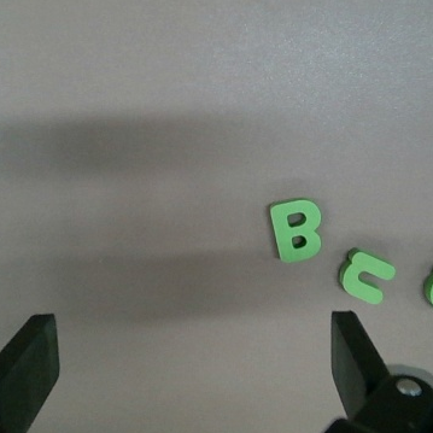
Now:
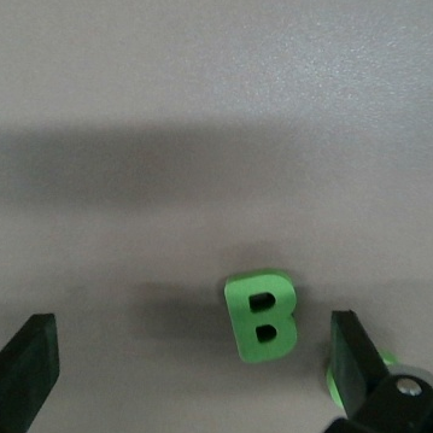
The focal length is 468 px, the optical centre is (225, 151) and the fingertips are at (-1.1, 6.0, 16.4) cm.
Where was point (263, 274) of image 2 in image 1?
[299, 200]
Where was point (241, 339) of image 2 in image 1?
[281, 245]
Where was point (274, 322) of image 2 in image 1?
[305, 234]
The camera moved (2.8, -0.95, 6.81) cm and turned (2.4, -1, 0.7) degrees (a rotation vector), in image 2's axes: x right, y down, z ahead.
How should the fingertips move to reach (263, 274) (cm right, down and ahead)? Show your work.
Same point in image 1: (299, 200)
Lens distortion: small
With the camera's turn undone = (299, 200) rotated by (-2.4, 1, -0.7) degrees = (309, 219)
Parallax in y = 219 − 274 = -55 px
Pixels from centre = 219 − 151 = 68 px
Depth = (focal length × move down − pixels from centre × move ahead) / parallax = (468 × (-0.95) − 68 × 6.81) / (-55) = (-444.6 − 463.08) / (-55) = -907.68 / (-55) = 16.5 cm
Right of the camera = (x − centre x) × depth / focal length = (263 − 225) × 16.5 / 468 = 1.3 cm
Down from the camera = (y − centre y) × depth / focal length = (274 − 151) × 16.5 / 468 = 4.3 cm
Offset = (right, down, depth) − fingertips = (1.3, 4.3, 16.5) − (-1.1, 6.0, 16.4) = (2.4, -1.7, 0.1) cm
Between the fingers? maybe
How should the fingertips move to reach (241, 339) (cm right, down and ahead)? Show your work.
Same point in image 1: (281, 245)
Lens distortion: small
With the camera's turn undone = (281, 245) rotated by (-2.4, 1, -0.7) degrees = (291, 265)
Parallax in y = 265 − 339 = -74 px
Pixels from centre = 265 − 151 = 114 px
Depth = (focal length × move down − pixels from centre × move ahead) / parallax = (468 × (-0.95) − 114 × 6.81) / (-74) = (-444.6 − 776.34) / (-74) = -1220.94 / (-74) = 16.5 cm
Right of the camera = (x − centre x) × depth / focal length = (241 − 225) × 16.5 / 468 = 0.6 cm
Down from the camera = (y − centre y) × depth / focal length = (339 − 151) × 16.5 / 468 = 6.6 cm
Offset = (right, down, depth) − fingertips = (0.6, 6.6, 16.5) − (-1.1, 6.0, 16.4) = (1.7, 0.6, 0.1) cm
Between the fingers? yes
